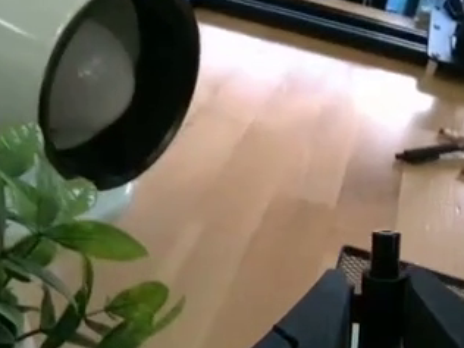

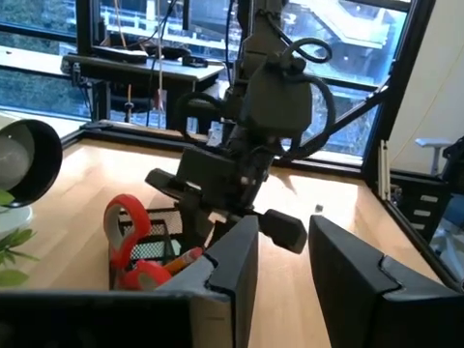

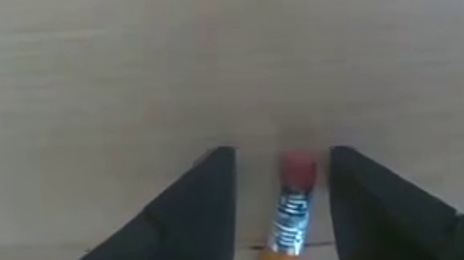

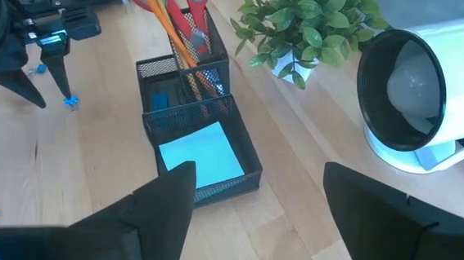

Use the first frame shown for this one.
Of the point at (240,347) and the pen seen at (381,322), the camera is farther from the point at (240,347).
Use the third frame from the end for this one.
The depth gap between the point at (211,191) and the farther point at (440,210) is 51.2 cm.
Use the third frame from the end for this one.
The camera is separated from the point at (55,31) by 293.8 cm.
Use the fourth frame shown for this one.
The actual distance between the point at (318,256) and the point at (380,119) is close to 15.2 cm.
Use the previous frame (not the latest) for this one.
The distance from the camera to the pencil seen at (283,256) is 10.8 cm.
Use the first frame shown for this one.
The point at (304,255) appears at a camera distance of 32.1 cm.
